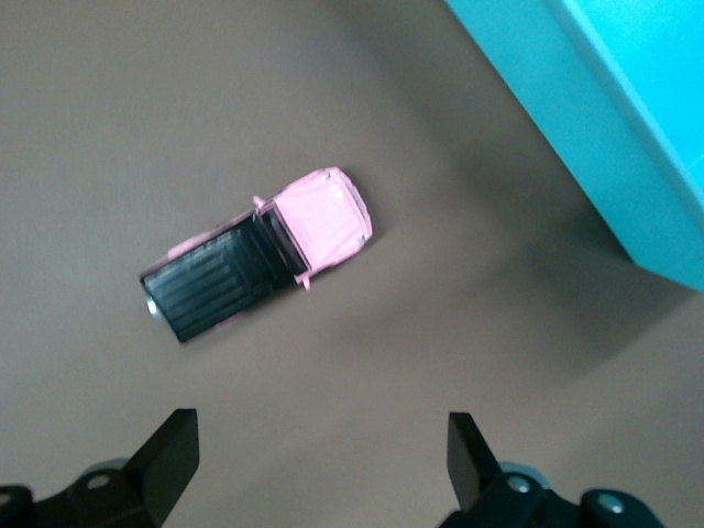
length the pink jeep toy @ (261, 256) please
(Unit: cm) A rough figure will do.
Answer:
Roughly 13cm.
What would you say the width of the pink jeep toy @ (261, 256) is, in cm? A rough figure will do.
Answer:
Roughly 4cm.
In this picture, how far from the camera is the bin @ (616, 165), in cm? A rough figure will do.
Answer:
Roughly 19cm.
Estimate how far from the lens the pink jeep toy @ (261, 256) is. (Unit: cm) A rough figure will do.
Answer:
Roughly 23cm.
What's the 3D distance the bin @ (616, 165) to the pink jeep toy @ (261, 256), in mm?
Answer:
Roughly 178mm.
